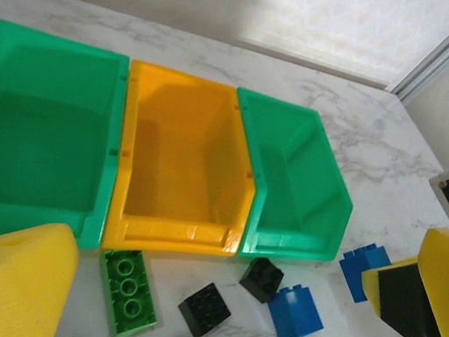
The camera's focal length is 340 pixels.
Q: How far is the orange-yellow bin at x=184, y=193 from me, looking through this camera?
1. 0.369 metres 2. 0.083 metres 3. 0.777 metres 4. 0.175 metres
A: 1
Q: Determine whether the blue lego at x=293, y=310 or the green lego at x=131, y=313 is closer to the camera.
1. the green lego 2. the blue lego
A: 1
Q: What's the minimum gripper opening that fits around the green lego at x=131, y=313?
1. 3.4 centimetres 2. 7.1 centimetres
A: 1
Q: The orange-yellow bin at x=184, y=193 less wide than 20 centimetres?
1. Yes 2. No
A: 1
